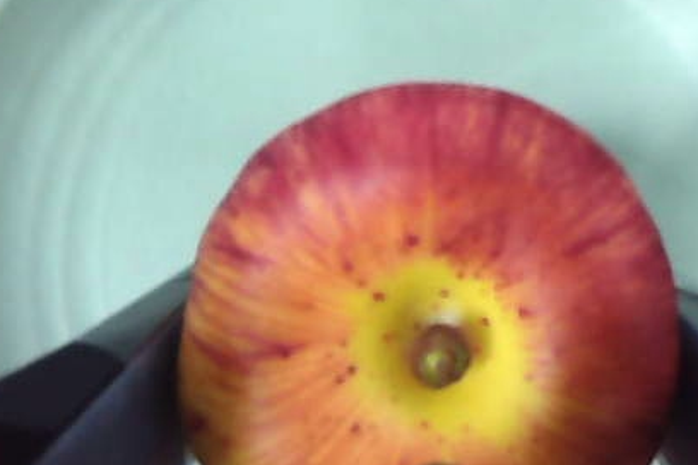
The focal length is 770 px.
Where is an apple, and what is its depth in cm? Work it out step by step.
Pixel: (431, 288)
Edges: (187, 309), (676, 309)
Size in pixels = 676 - 187 = 489 px
Real size ≈ 6.2 cm
Distance = focal length × real size / size in pixels = 770 × 6.2 / 489 = 9.8 cm
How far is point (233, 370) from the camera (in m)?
0.092
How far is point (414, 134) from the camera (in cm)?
9.5
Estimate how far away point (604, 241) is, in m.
0.094
